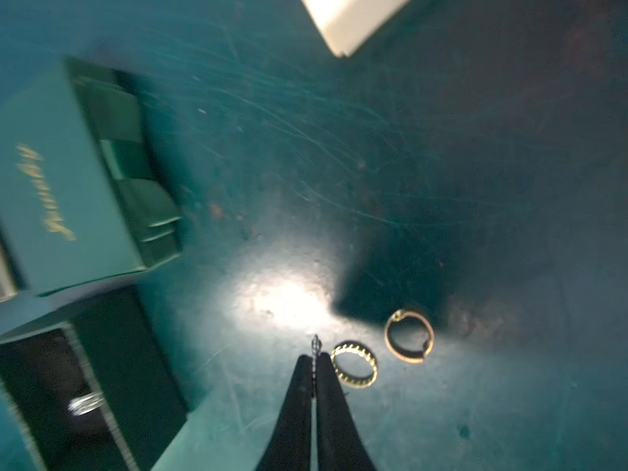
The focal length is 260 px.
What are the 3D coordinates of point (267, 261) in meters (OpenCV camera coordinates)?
(-0.021, 0.010, 0.118)

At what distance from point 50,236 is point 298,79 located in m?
0.133

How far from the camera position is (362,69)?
0.090m

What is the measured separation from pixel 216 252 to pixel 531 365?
0.436ft

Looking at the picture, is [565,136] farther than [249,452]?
No

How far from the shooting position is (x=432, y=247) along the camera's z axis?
0.321 ft

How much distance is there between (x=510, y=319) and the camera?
9.7 cm

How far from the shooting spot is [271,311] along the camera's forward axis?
0.406 ft

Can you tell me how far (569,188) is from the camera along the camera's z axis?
0.272 ft

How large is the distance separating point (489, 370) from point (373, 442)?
0.201ft

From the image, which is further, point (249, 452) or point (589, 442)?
point (249, 452)

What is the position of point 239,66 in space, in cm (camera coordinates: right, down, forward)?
(-2.9, -6.2, 10.1)

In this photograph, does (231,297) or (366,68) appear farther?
(231,297)

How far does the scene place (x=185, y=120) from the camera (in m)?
0.113

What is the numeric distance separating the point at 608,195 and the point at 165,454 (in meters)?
0.251

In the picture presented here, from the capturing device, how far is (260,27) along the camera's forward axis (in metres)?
0.095

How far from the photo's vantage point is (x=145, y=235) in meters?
0.114
